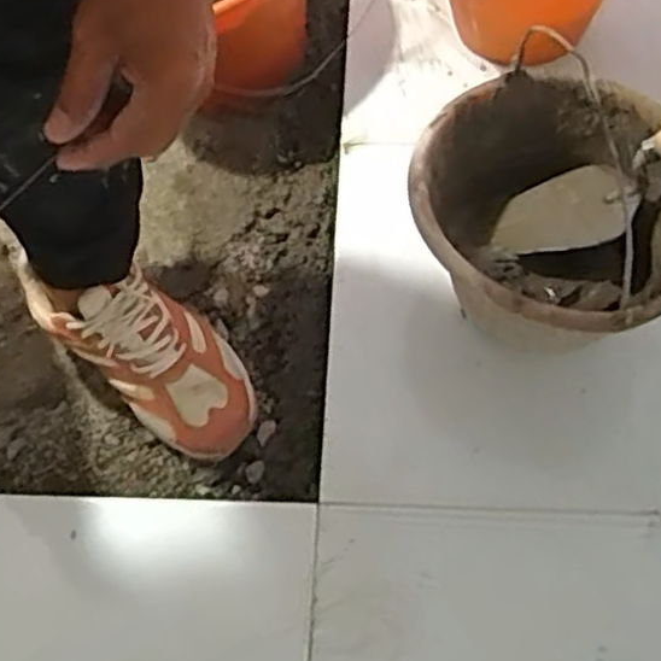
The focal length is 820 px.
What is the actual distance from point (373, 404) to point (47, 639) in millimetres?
362

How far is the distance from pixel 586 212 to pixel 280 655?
458mm

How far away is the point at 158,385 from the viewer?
749mm

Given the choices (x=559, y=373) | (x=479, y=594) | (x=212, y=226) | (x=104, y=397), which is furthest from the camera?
(x=212, y=226)

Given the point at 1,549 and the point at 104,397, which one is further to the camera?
the point at 104,397

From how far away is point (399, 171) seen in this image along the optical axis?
33.79 inches

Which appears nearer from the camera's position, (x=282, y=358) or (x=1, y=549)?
(x=1, y=549)

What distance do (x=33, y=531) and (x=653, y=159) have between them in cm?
61.7

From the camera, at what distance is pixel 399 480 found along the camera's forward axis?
2.663 feet

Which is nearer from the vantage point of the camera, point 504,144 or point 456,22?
point 504,144

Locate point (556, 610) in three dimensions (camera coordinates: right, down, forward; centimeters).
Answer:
(17.4, 21.5, 64.5)

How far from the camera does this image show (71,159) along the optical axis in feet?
1.567

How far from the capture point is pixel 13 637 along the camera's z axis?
690 mm

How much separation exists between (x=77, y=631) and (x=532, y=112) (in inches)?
23.82

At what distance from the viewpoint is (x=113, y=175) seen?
2.200ft

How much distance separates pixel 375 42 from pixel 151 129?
596mm

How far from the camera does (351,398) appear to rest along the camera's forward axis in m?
0.852

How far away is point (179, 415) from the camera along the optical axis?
2.443 ft

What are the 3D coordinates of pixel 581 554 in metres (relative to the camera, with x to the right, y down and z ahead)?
(0.202, 0.179, 0.671)

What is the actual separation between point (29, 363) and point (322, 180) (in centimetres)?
37.2

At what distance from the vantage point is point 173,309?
0.786 metres

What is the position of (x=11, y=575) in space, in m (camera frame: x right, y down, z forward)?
(-0.272, 0.208, 0.712)

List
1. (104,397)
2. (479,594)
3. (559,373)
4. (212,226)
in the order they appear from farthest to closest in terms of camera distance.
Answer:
(212,226) → (104,397) → (559,373) → (479,594)
